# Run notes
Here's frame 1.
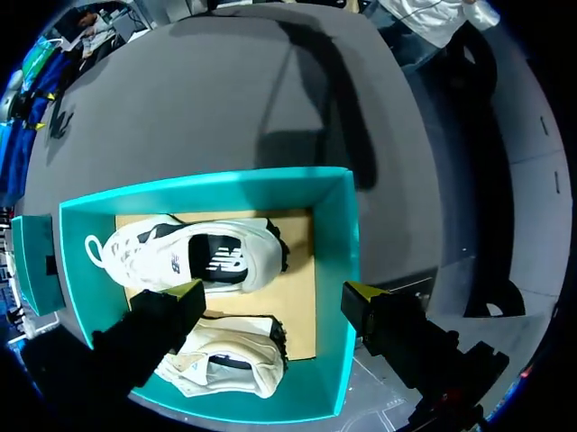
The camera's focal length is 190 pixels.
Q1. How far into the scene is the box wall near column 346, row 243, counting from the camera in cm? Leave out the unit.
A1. 14.7

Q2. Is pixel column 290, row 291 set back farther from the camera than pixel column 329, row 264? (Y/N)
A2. Y

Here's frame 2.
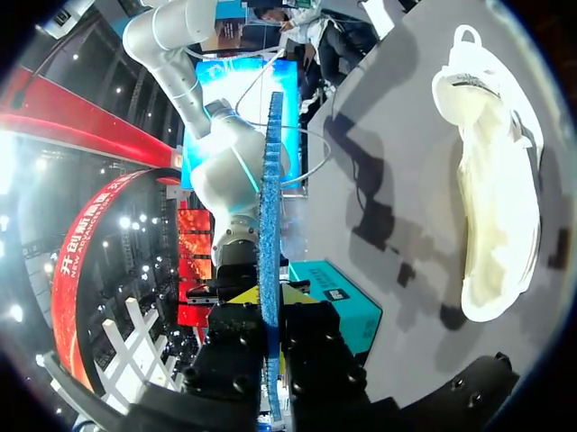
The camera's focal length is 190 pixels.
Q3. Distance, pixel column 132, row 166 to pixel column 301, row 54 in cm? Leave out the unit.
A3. 502.5

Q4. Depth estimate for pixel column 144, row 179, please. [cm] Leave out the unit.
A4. 454.2

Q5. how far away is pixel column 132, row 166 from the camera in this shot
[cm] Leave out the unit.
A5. 395.2

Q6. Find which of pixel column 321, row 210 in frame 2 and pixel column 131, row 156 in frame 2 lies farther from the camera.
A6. pixel column 131, row 156 in frame 2

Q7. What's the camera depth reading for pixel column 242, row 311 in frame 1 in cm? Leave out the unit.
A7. 26.4

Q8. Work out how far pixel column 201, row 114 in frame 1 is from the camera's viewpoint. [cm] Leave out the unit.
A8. 27.7

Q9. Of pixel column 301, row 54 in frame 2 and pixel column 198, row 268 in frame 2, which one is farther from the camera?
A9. pixel column 198, row 268 in frame 2

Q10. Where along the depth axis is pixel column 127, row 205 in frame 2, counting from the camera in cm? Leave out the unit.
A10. 394.3

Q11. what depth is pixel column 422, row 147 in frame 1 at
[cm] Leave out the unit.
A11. 29.5

